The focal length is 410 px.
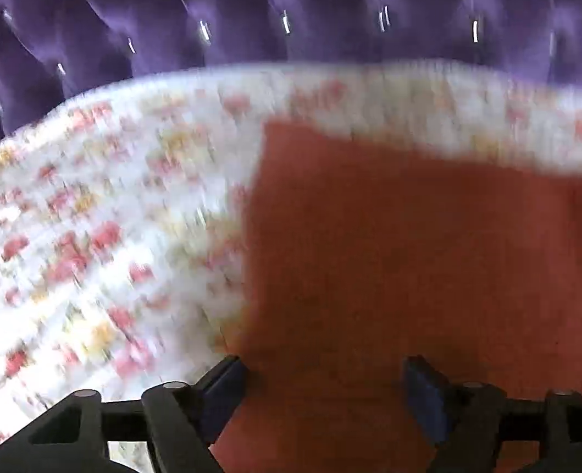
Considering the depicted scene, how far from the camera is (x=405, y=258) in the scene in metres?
0.16

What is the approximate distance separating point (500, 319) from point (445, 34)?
291mm

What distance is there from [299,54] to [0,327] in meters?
0.34

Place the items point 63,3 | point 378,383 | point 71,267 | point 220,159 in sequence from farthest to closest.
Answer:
1. point 63,3
2. point 220,159
3. point 71,267
4. point 378,383

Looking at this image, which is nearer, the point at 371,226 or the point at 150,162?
the point at 371,226

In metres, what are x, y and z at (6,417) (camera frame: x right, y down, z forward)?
(-0.149, 0.088, 0.152)

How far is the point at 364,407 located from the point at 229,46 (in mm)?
372

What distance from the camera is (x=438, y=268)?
152 mm

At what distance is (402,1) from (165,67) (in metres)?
0.26

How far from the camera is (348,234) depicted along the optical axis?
16.7 cm

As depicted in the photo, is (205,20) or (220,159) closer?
(220,159)

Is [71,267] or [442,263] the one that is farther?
[71,267]

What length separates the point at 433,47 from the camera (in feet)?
1.08

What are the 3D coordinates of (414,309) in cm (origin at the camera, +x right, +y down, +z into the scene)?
(4.7, 2.7, 14.5)

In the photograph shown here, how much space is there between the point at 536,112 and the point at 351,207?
0.747ft

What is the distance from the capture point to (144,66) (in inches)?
15.81

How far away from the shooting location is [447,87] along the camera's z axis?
30.6cm

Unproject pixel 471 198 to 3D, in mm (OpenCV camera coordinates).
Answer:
(82, -18, 169)

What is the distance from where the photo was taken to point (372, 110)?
290 millimetres

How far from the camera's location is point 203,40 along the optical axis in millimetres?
381

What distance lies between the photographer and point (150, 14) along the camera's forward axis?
1.208 feet

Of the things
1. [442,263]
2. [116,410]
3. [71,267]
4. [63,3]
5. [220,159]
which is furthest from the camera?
[63,3]

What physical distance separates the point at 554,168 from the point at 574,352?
16.1cm
